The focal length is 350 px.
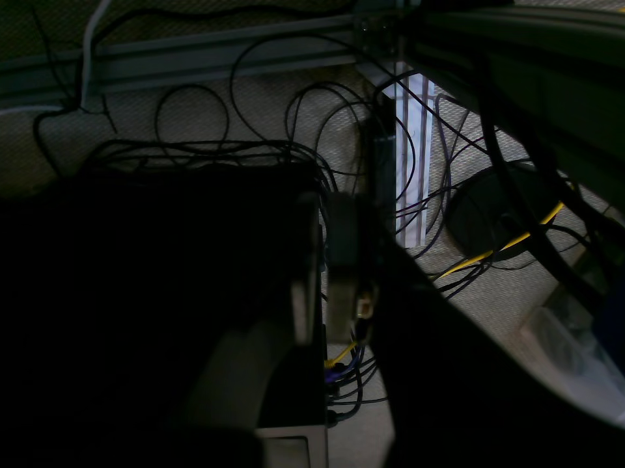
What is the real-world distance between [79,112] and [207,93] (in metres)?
0.232

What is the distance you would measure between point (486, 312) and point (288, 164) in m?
0.604

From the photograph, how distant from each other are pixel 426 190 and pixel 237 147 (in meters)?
0.373

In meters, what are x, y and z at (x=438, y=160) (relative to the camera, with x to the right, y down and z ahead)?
(0.240, -0.140, 0.661)

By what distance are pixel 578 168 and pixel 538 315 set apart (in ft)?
2.769

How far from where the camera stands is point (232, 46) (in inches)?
21.42

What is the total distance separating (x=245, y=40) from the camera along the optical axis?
0.542m

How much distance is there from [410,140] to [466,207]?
0.630 feet

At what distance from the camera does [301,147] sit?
67.2 centimetres

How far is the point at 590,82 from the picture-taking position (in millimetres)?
158

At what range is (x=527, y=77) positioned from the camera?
20.3cm

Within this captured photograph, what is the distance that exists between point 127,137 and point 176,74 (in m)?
0.179

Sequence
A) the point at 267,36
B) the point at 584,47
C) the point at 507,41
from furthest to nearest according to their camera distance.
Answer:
the point at 267,36, the point at 507,41, the point at 584,47

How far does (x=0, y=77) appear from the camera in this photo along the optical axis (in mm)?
569

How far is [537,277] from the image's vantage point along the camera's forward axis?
2.599 ft

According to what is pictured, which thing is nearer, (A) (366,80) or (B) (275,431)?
(B) (275,431)

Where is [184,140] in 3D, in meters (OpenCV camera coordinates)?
(-0.234, -0.173, 0.667)

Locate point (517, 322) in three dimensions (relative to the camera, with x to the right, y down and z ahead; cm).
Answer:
(52.0, 22.5, 86.6)

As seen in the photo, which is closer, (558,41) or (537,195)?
(558,41)

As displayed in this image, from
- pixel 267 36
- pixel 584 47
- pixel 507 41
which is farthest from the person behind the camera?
pixel 267 36

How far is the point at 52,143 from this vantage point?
67.3 centimetres

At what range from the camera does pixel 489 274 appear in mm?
792

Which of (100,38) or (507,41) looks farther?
(100,38)
